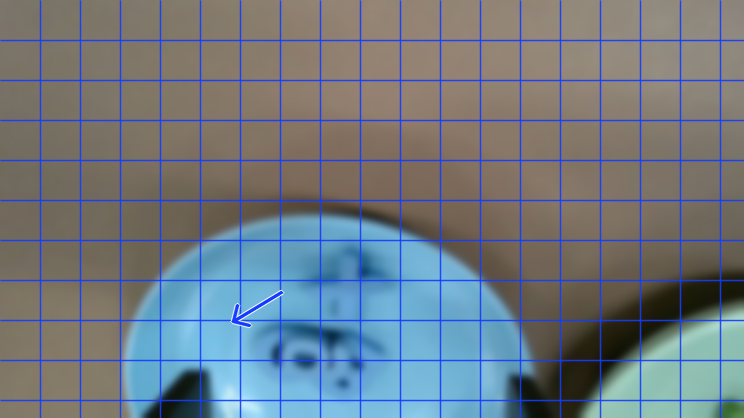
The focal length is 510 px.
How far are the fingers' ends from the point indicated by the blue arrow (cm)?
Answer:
roughly 11.0 cm
